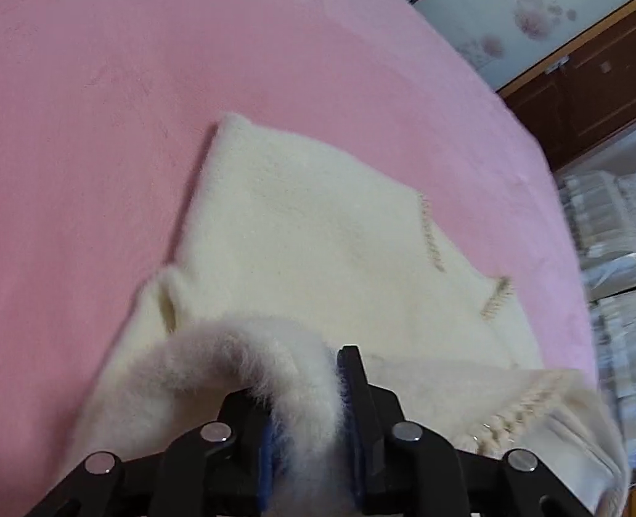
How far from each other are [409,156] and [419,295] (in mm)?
227

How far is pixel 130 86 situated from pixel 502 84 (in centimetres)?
219.7

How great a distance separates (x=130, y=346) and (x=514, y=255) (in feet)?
2.076

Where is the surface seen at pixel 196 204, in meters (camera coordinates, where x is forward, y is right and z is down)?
(0.241, -0.080, -0.036)

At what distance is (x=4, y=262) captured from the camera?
15.2 centimetres

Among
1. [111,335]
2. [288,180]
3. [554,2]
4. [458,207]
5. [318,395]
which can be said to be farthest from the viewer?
[554,2]

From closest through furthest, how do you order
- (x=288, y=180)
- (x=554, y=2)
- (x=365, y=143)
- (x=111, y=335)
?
(x=111, y=335) < (x=288, y=180) < (x=365, y=143) < (x=554, y=2)

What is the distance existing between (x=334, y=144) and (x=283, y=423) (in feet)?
1.152

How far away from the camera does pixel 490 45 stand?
170.7 cm

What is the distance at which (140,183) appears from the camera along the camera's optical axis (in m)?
0.232

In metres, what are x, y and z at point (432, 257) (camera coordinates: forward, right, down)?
(0.407, 0.127, -0.001)

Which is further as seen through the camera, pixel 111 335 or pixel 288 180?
pixel 288 180

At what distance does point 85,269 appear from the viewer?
18.4cm

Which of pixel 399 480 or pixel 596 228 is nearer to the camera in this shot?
pixel 399 480

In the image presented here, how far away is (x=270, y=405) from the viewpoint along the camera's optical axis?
92 mm

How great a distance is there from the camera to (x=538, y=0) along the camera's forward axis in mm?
1406

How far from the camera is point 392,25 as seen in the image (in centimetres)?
83.3

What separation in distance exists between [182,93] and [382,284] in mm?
243

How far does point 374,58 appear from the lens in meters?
0.616

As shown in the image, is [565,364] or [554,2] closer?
[565,364]

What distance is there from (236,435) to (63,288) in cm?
15.1

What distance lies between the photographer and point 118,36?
27.0 cm

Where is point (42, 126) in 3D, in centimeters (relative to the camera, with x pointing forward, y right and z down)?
(19.6, -18.5, -9.1)
